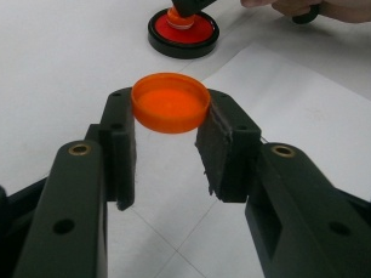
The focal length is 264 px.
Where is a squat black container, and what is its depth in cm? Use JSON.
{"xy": [183, 33], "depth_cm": 24.8}
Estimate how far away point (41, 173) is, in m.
0.171
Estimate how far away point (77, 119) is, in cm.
19.9
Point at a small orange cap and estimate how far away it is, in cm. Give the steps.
Location: (171, 102)
Opposite edges: (132, 103), (210, 103)
Span in the image = 210 − 132 = 78 px
Real span ≈ 3.1 cm
Depth = focal length × real span / span in the image = 264 × 3.1 / 78 = 10.5 cm
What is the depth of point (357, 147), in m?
0.193
